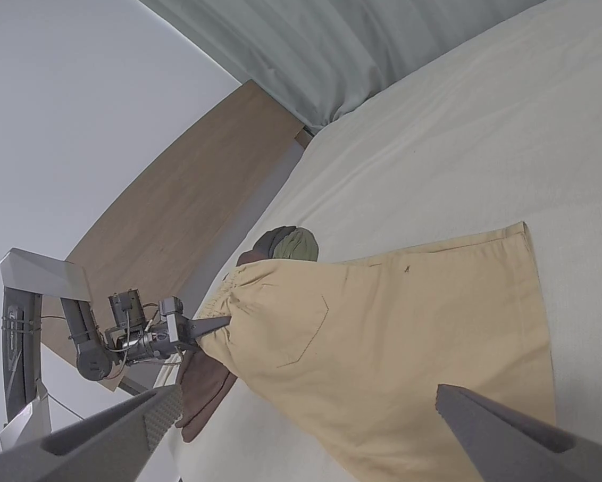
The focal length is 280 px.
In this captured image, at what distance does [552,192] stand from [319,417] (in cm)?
34.9

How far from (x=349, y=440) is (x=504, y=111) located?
0.532 m

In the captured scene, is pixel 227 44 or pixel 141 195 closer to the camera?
pixel 141 195

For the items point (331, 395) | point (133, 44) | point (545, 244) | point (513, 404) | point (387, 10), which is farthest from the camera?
point (133, 44)

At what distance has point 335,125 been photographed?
126.9cm

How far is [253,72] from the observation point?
4.262 feet

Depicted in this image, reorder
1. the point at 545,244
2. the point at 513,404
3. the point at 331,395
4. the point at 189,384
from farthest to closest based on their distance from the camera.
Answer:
the point at 189,384
the point at 331,395
the point at 545,244
the point at 513,404

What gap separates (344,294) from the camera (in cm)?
34.1

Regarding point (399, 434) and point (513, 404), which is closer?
point (513, 404)

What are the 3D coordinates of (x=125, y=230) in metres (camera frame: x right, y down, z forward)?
(-0.641, -0.043, 0.906)

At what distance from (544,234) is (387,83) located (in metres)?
1.128

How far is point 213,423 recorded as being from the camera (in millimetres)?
432

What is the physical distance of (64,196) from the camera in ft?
2.720

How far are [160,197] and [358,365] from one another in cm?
99.0

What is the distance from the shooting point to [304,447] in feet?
0.887

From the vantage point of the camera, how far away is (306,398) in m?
0.282

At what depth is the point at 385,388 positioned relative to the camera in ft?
0.794

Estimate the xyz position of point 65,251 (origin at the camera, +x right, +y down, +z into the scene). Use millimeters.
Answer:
(-836, 32, 798)

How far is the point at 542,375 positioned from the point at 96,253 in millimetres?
1134

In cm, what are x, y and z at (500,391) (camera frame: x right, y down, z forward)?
(15.8, 11.8, 16.9)

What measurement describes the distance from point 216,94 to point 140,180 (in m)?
0.620

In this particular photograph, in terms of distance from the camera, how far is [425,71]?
34.28 inches

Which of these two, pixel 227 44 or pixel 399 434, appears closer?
pixel 399 434
